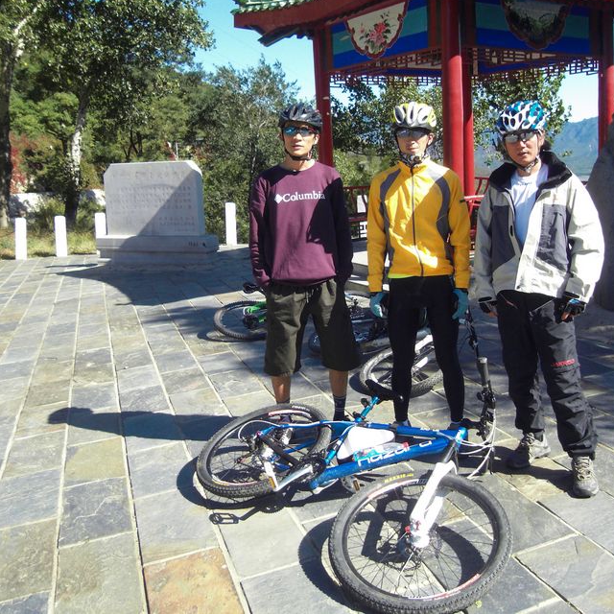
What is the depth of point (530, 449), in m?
3.223
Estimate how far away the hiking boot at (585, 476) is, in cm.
305.6
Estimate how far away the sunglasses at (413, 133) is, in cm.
336.0
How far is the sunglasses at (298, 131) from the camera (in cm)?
344.9
